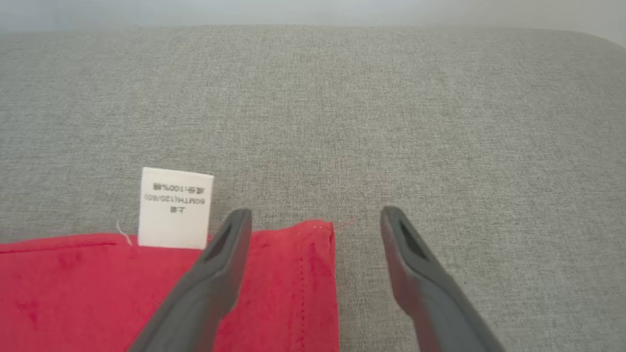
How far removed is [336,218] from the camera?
0.494 feet

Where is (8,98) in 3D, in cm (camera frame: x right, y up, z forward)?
(-19.0, 4.8, 20.5)

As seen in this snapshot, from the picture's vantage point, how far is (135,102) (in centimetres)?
19.9

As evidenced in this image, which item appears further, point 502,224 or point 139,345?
point 502,224

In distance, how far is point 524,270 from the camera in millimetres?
137

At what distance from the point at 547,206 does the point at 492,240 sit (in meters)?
0.040

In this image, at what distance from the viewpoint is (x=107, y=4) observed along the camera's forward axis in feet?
1.235

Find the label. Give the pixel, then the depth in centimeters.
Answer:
(175, 207), 12.6 centimeters

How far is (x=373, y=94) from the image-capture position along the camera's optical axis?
20.4cm

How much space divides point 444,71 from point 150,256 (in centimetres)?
20.7

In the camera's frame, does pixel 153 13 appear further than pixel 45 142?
Yes

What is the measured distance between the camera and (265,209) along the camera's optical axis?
15.4 cm

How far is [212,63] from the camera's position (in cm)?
22.4

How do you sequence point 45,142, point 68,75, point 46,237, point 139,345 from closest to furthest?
point 139,345, point 46,237, point 45,142, point 68,75

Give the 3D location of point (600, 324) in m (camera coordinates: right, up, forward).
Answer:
(0.125, -0.064, 0.123)

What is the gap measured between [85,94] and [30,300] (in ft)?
0.418

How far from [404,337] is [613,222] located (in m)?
0.129

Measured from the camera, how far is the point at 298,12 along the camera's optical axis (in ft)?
1.263
